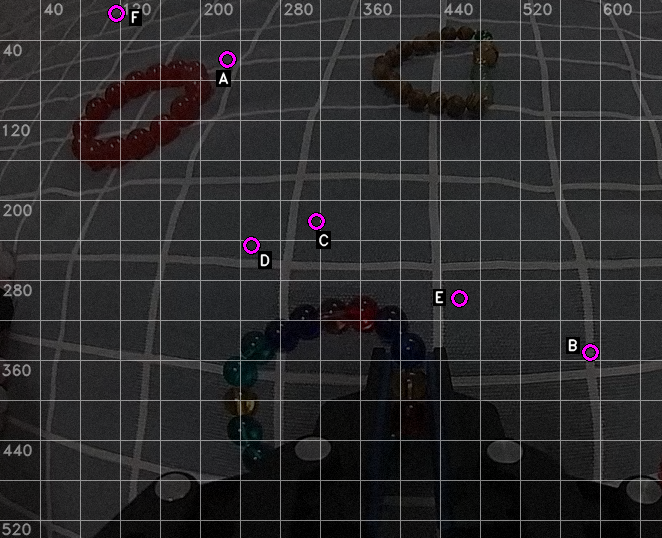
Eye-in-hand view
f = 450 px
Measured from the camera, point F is 28cm away.
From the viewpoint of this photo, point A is 21cm away.
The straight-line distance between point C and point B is 10cm.
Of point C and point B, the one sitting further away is point C.
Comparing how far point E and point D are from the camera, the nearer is point E.
